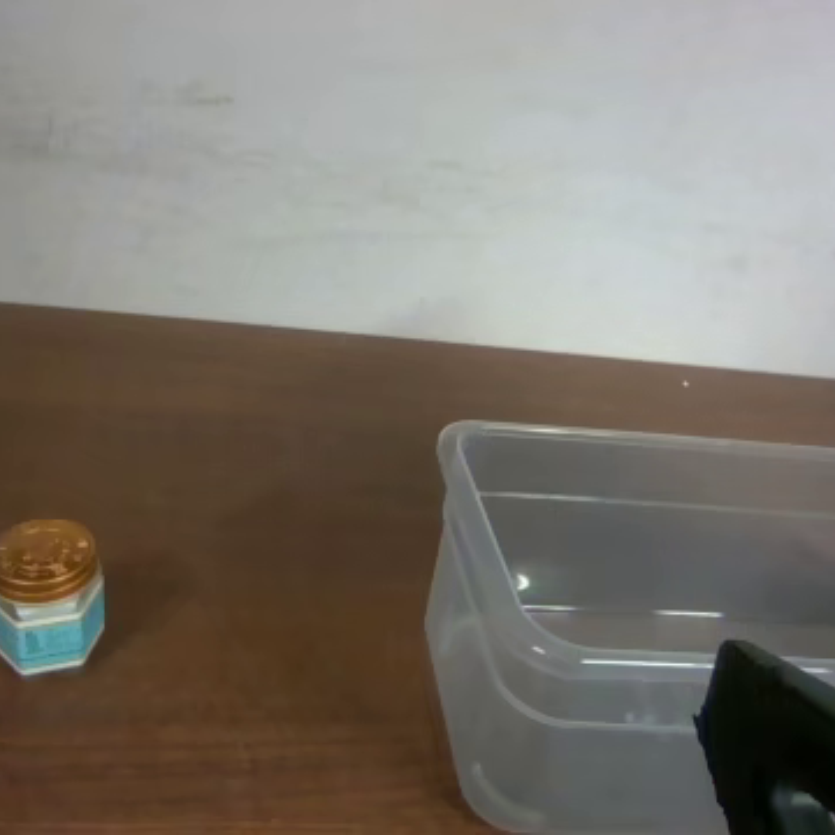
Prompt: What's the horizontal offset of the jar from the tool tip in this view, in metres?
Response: left: 0.111 meters

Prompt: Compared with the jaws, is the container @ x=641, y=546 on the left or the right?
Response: right

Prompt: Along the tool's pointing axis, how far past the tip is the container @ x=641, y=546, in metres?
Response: 0.217 meters

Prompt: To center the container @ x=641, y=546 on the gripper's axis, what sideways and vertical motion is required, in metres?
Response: right: 0.136 meters / down: 0.134 meters

